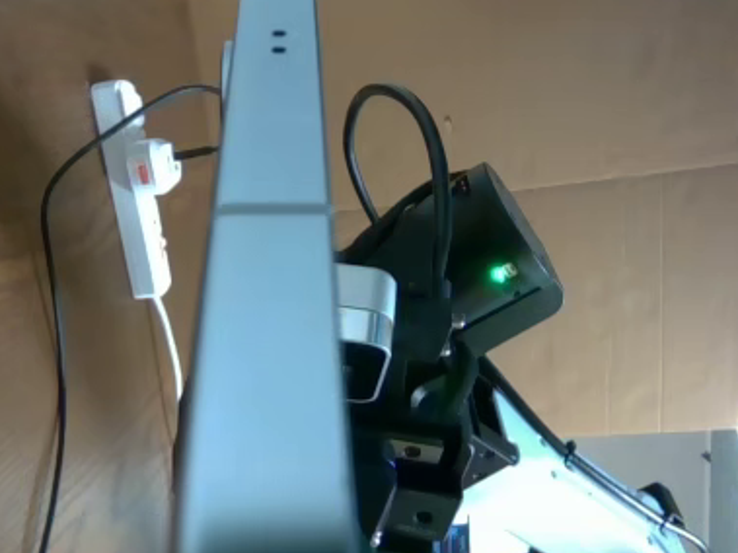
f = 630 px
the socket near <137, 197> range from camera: 57.3cm
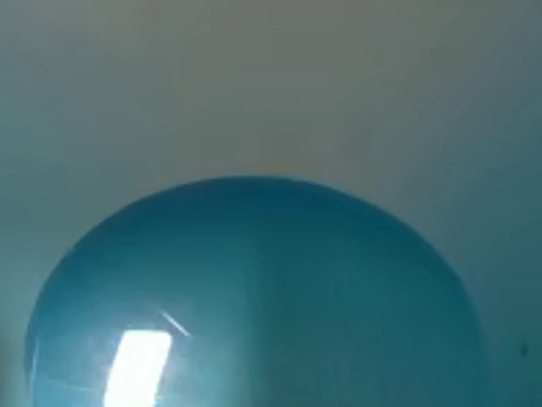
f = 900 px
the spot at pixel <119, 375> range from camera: 8.0cm
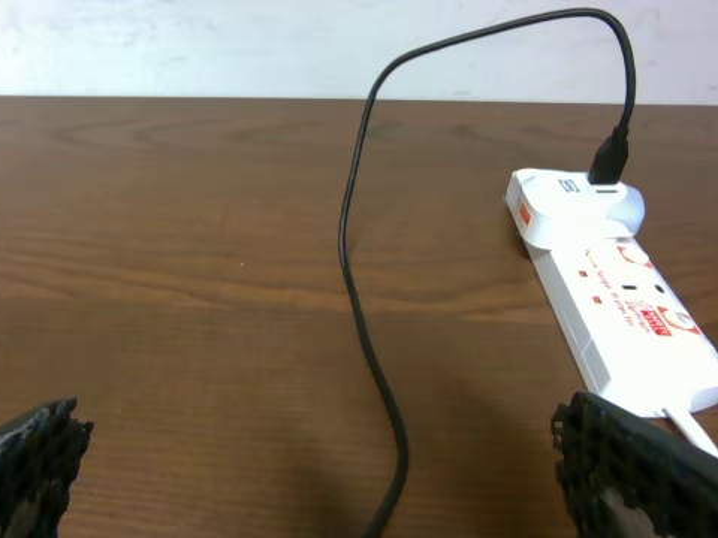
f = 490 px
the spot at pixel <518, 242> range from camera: 36.1cm
